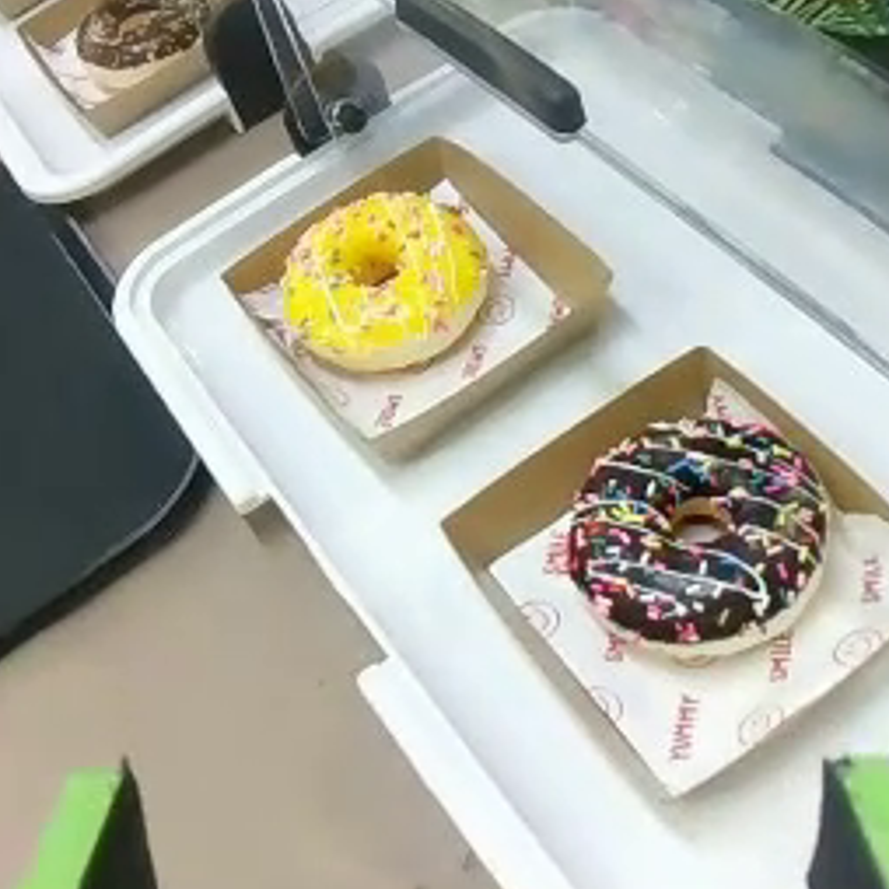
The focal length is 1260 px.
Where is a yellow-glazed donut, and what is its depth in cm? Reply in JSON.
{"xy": [386, 278], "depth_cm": 57.9}
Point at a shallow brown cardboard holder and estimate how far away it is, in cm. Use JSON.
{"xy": [435, 162], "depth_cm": 61.3}
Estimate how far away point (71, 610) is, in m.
0.53
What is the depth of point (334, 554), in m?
0.51
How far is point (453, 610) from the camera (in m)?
0.48
